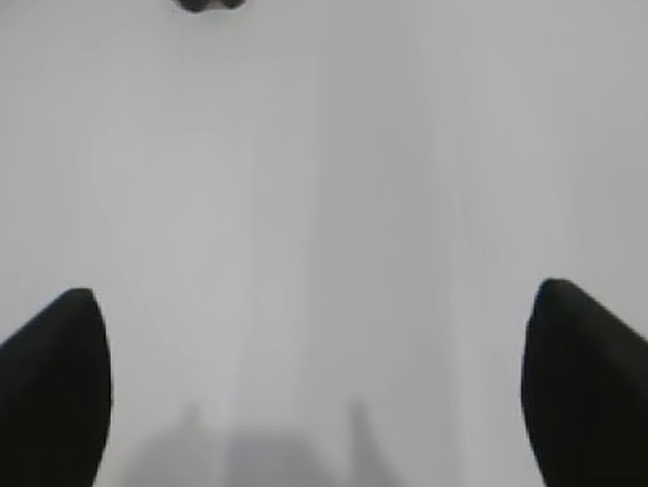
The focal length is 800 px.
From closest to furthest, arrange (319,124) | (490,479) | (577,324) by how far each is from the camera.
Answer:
1. (577,324)
2. (490,479)
3. (319,124)

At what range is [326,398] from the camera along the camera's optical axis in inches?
13.84

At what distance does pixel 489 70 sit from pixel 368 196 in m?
0.12

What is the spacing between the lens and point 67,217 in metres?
0.40

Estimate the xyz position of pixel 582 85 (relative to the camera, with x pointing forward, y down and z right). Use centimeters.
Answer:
(45.2, -9.0, 14.8)

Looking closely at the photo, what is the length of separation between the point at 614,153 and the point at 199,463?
263 mm

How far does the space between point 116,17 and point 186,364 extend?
0.24 m

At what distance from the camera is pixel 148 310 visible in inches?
14.70

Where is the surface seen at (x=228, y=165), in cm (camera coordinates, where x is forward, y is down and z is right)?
(42.0, -4.1, -5.0)

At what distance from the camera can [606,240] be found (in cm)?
39.6

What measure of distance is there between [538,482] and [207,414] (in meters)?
0.14

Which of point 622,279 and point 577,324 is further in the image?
point 622,279

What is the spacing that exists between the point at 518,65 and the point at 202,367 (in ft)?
0.82

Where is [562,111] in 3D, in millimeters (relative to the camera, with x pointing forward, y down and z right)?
(441, -74, 133)

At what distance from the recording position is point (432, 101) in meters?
0.45

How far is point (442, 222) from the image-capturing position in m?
0.40

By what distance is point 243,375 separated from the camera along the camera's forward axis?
14.05 inches

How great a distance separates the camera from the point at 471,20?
1.580 feet

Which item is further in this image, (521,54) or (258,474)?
(521,54)

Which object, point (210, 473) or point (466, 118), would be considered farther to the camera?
point (466, 118)

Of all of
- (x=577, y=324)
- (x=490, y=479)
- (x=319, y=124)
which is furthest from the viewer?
(x=319, y=124)

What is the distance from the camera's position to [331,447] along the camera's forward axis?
13.40 inches

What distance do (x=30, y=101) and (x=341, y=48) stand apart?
17.9cm
